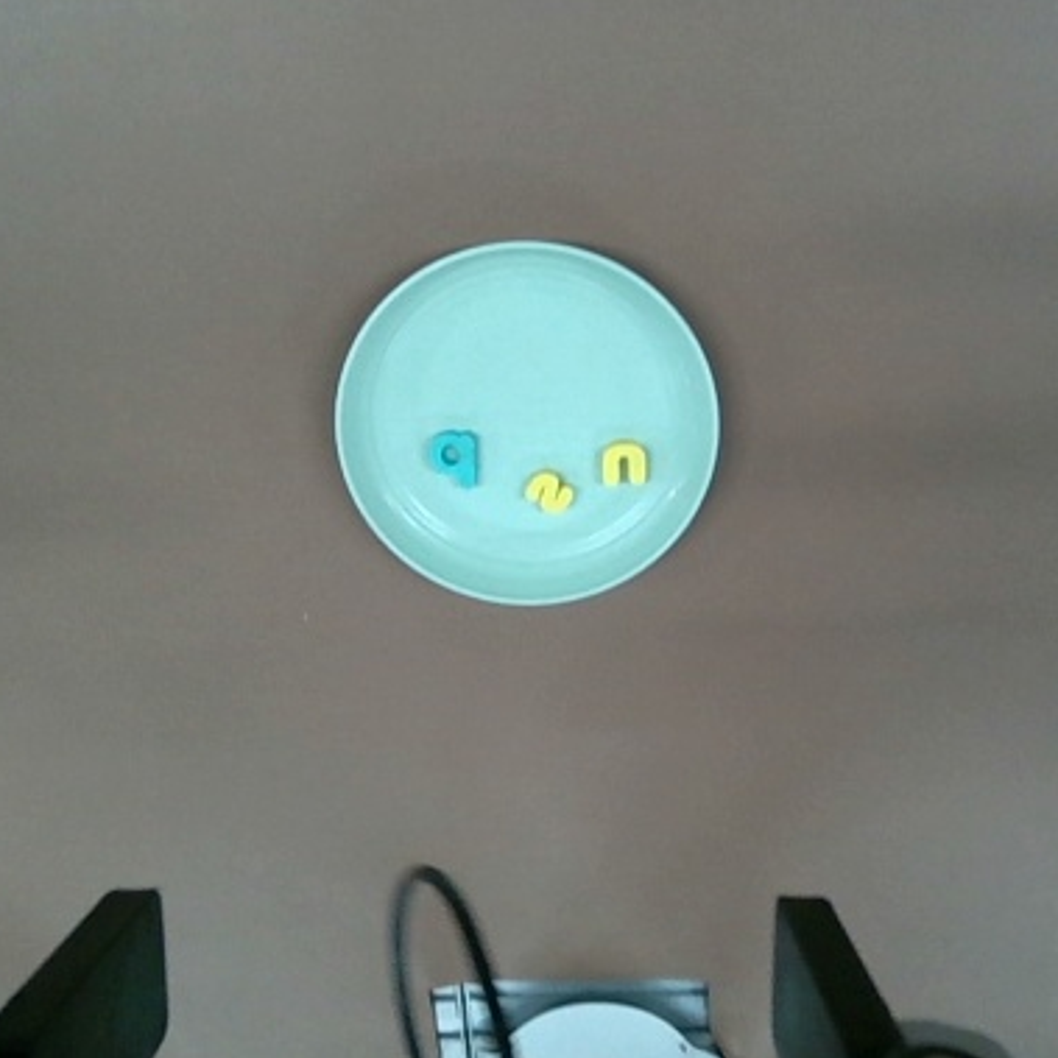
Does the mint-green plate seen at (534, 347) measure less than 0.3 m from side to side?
yes

